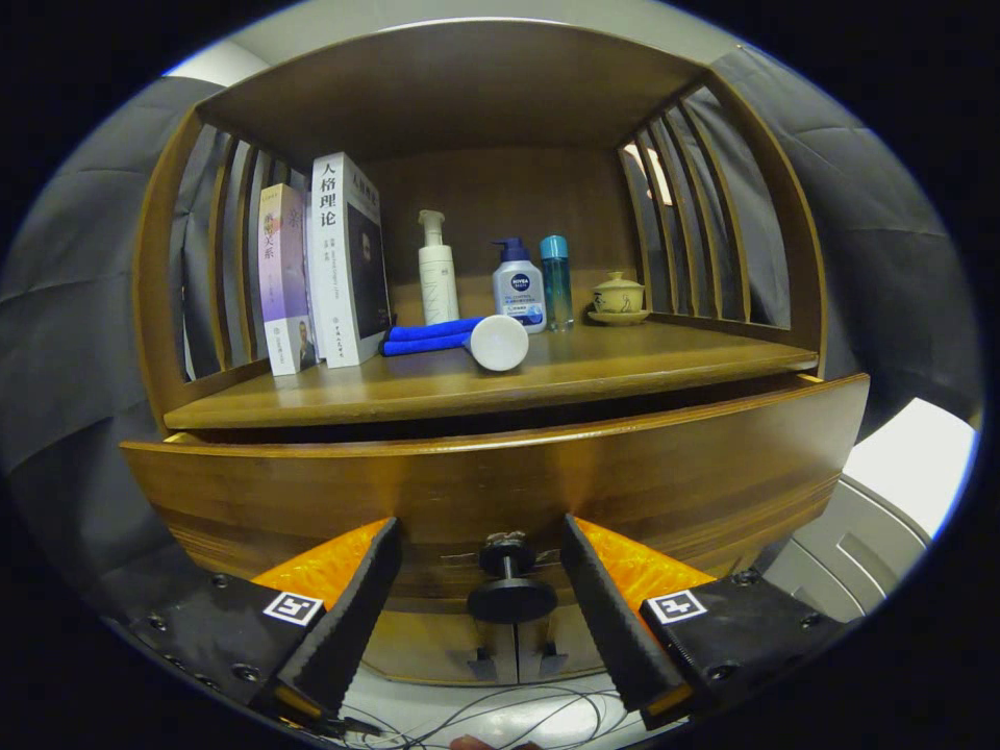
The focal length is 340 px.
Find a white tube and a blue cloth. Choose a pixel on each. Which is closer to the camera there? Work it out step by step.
White tube: pixel (499, 342), depth ~ 21.2 cm
Blue cloth: pixel (428, 333), depth ~ 35.4 cm
Depths: 21.2 < 35.4
Closer to the camera: white tube
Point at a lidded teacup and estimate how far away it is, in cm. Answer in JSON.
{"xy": [618, 297], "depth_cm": 41.7}
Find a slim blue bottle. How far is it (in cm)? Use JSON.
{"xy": [555, 283], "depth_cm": 41.5}
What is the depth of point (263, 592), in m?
0.062
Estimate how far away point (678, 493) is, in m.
0.133
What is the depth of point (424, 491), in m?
0.130
